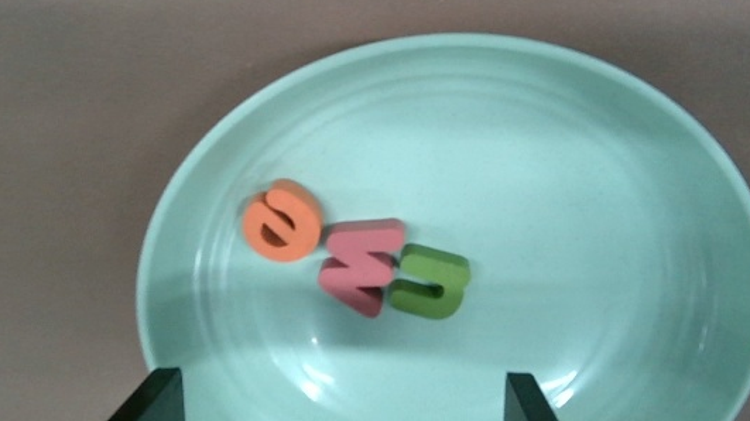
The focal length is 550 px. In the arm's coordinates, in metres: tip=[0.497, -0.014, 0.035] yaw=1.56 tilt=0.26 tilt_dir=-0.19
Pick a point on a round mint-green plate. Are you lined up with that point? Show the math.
Round mint-green plate: at (605, 225)
Going straight down, the gripper lands at: (358, 316)
Offset right in the image ≈ 0.082 m
Offset up in the image ≈ 0.038 m
Image right, in the arm's axes = (cos(yaw), sin(yaw)) = (cos(1.56), sin(1.56)) = (0.011, 1.000)
Image up, in the arm's axes = (-sin(yaw), cos(yaw)) = (-1.000, 0.011)
Move = offset right × image right + offset up × image up = 0.082 × (0.011, 1.000) + 0.038 × (-1.000, 0.011) = (-0.037, 0.082) m
Goal = tip + move = (0.497, -0.014) + (-0.037, 0.082) = (0.460, 0.068) m
Length of the move = √((-0.037)² + 0.082²) = 0.090 m
Lined up (within 0.02 m)? 0.090 ≥ 0.02, so no
